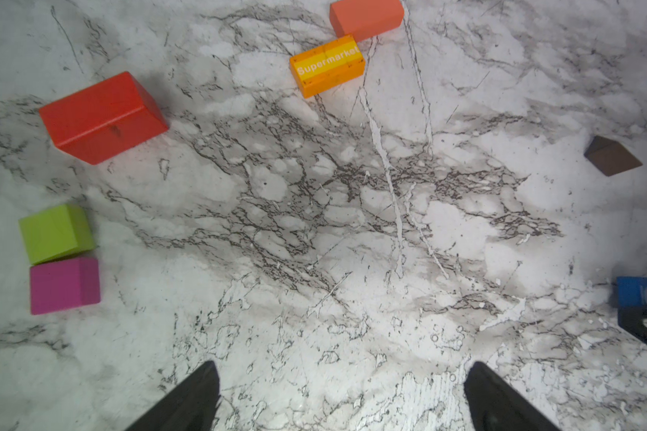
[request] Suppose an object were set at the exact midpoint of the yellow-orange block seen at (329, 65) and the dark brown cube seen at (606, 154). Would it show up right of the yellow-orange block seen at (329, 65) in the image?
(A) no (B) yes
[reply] (B)
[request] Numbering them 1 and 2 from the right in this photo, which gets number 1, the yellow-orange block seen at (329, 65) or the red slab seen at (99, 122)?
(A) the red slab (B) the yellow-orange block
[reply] (B)
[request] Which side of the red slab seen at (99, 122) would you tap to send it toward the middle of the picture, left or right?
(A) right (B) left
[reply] (B)
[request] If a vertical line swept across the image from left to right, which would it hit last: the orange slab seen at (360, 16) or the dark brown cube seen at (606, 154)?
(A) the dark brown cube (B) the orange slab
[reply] (A)
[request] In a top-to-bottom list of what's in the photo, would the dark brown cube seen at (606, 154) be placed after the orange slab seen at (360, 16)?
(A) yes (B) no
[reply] (A)
